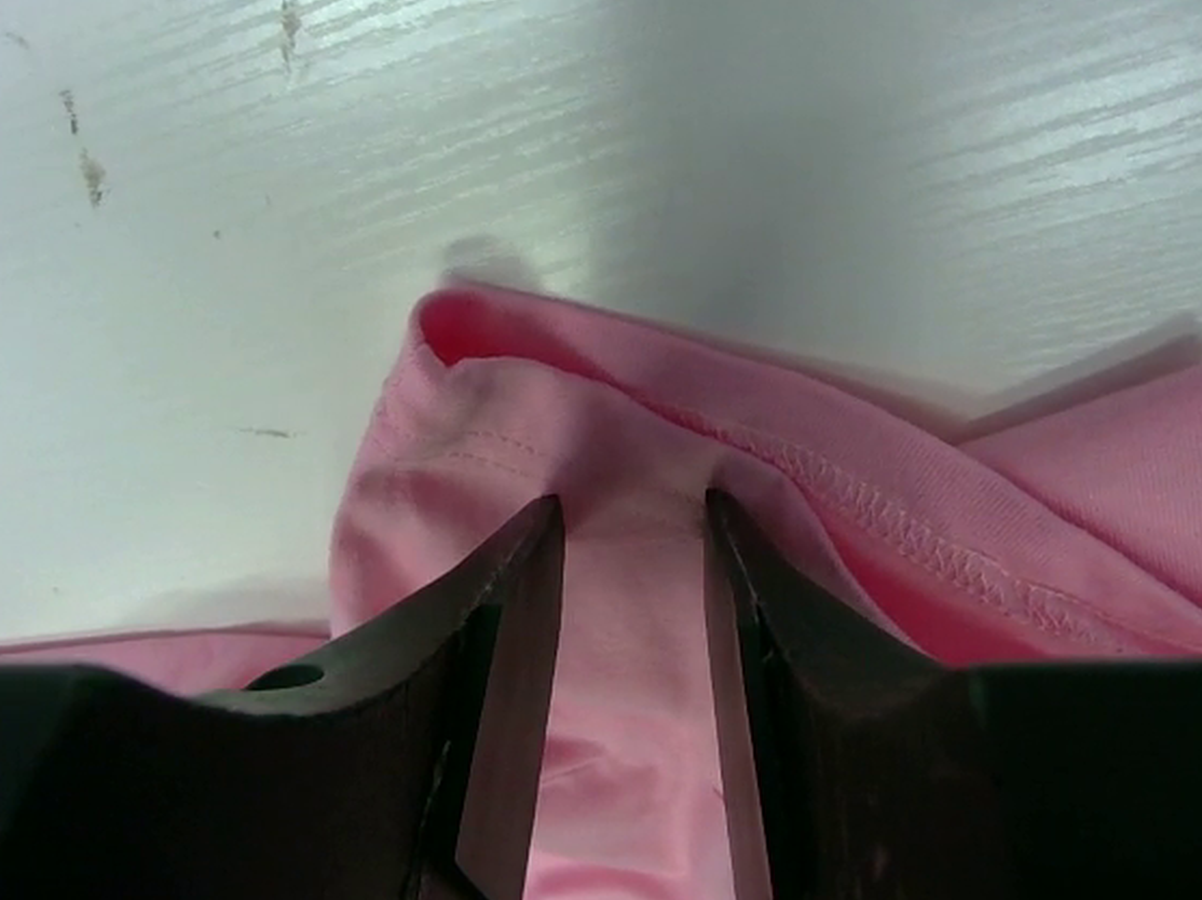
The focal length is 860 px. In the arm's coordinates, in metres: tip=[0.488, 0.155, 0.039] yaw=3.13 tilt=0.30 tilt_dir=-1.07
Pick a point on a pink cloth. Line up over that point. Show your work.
Pink cloth: at (1101, 529)
Going straight down, the gripper lands at: (633, 509)
Offset right in the image ~ 0.077 m
Offset up in the image ~ 0.002 m
Image right, in the arm's axes = (cos(yaw), sin(yaw)) = (cos(3.13), sin(3.13)) = (-1.000, 0.012)
Image up, in the arm's axes = (-sin(yaw), cos(yaw)) = (-0.012, -1.000)
Move = offset right * image right + offset up * image up = 0.077 * (-1.000, 0.012) + 0.002 * (-0.012, -1.000) = (-0.077, -0.001) m
Goal = tip + move = (0.488, 0.155) + (-0.077, -0.001) = (0.411, 0.154) m
Distance to move = sqrt((-0.077)**2 + (-0.001)**2) = 0.077 m
Lined up before moving (within 0.02 m)? 0.077 >= 0.02, so no
